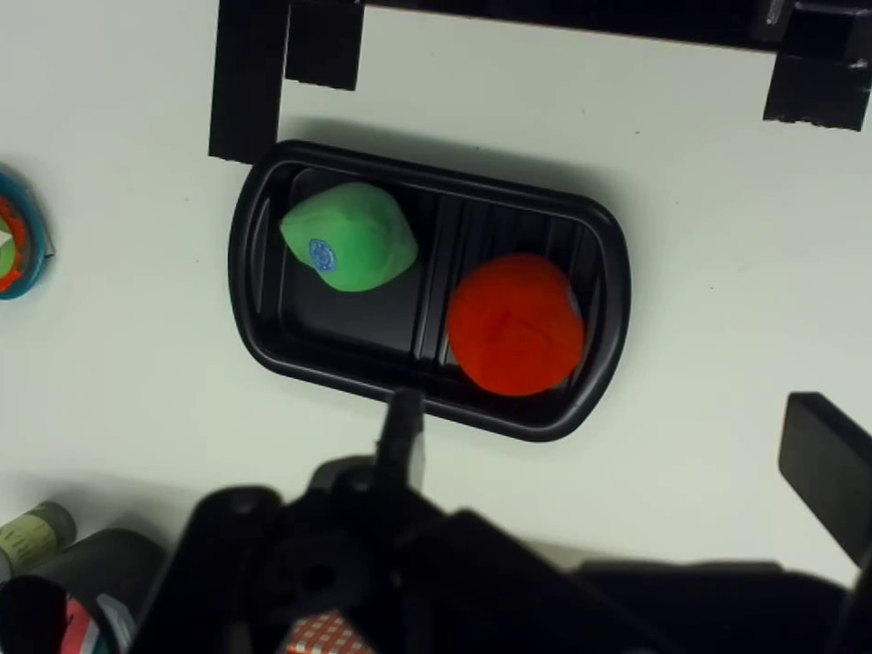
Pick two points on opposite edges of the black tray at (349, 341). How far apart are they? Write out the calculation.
True size ≈ 25.4 cm
Opposite edges: (229, 252), (625, 333)
Apparent size = √((625 - 229)² + (333 - 252)²) = 404 px
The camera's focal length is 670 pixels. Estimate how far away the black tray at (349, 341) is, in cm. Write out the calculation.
Distance from the camera = focal length × true size / apparent size = 670 × 25.4 / 404 = 42.1 cm
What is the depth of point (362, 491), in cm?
11.2
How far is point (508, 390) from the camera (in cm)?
37.8
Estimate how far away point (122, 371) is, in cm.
50.9
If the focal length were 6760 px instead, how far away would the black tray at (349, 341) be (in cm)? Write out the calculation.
Distance from the camera = focal length × true size / apparent size = 6760 × 25.4 / 404 = 425.0 cm
